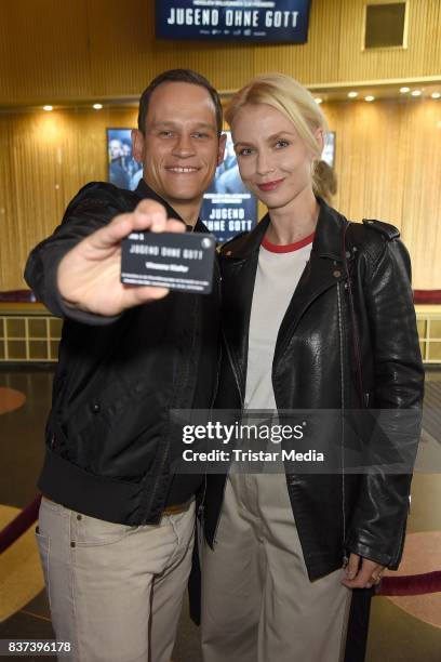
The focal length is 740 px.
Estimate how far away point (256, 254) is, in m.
1.229
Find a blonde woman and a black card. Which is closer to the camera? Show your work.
Blonde woman: at (305, 368), depth ≈ 112.6 cm
Black card: at (169, 261), depth ≈ 74.2 cm
Compare the depths: 74.2 < 112.6
Closer: black card
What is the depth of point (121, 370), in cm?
104.2
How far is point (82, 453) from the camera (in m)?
1.050
